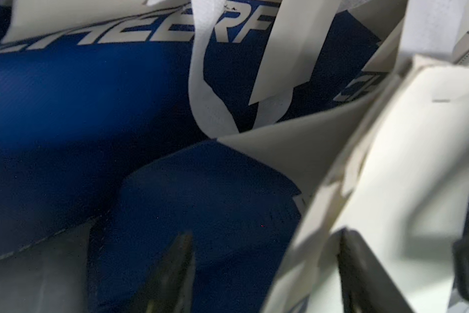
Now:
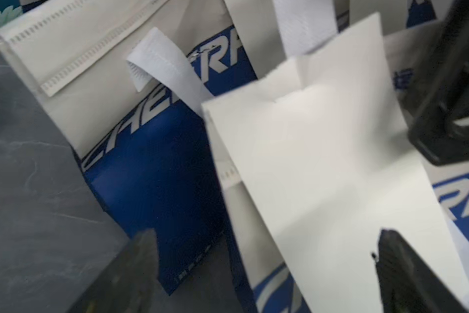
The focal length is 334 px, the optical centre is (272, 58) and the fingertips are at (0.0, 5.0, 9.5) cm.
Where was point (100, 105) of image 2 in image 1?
out of view
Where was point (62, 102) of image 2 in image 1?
out of view
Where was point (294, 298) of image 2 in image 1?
out of view
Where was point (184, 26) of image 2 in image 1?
out of view
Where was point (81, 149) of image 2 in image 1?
[19, 30]
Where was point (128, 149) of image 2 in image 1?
[58, 62]
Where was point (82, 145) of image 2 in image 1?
[26, 26]
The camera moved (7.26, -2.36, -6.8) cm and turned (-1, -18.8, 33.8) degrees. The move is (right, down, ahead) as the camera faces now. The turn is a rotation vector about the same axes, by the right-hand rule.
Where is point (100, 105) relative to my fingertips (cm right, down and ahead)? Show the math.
Same point in image 1: out of view, so can't triangulate
Depth by eye ~ 18.8 cm
Right of the camera ~ -9.6 cm
Down from the camera ~ 2.4 cm
From the fingertips = (right, down, depth) - fingertips = (-9.6, 2.4, 18.8) - (0.0, 5.0, 9.5) = (-9.6, -2.6, 9.3) cm
If I closed now, would that point be between the fingertips? no
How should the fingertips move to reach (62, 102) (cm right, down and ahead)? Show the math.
Same point in image 1: out of view, so can't triangulate
Depth by eye ~ 16.8 cm
Right of the camera ~ -10.6 cm
Down from the camera ~ 2.0 cm
From the fingertips = (right, down, depth) - fingertips = (-10.6, 2.0, 16.8) - (0.0, 5.0, 9.5) = (-10.6, -3.0, 7.3) cm
If I closed now, would that point be between the fingertips? no
